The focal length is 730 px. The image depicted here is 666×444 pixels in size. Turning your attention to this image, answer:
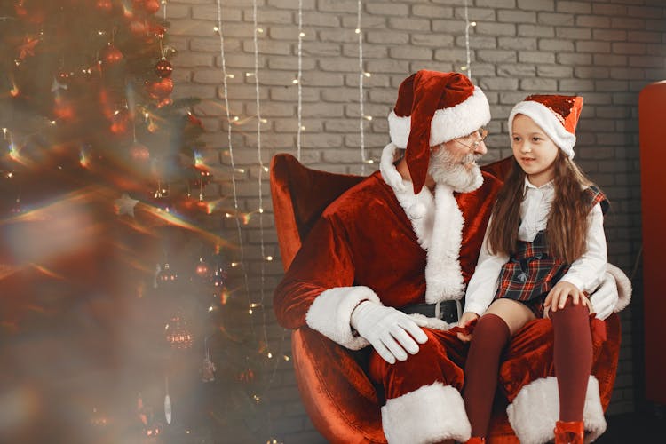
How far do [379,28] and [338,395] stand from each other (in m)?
1.94

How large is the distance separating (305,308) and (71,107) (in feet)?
3.51

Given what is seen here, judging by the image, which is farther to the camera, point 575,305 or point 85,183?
point 85,183

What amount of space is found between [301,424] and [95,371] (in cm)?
108

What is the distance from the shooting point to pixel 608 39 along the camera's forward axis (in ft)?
12.5

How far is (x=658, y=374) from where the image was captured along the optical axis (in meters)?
3.46

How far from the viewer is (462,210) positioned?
2.48 metres

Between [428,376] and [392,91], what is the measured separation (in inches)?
71.5

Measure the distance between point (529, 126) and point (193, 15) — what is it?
1606mm

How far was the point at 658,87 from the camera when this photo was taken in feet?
11.2

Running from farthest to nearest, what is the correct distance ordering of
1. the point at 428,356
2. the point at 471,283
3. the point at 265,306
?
the point at 265,306, the point at 471,283, the point at 428,356

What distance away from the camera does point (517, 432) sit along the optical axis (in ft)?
6.72

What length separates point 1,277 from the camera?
2.58m

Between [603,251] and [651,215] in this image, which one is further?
[651,215]

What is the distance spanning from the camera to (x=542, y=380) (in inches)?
79.9

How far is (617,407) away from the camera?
3.81 metres

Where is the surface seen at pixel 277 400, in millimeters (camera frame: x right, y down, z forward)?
(-252, 808, 3328)

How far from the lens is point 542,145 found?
2.34 meters

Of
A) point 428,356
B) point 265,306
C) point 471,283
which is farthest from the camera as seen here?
point 265,306

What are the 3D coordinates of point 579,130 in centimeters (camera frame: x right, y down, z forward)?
(127, -47, 376)

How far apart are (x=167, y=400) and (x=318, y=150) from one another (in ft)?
4.29

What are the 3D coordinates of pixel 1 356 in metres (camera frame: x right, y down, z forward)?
(-1.17, 0.47, 2.59)

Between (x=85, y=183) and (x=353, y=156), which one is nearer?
(x=85, y=183)
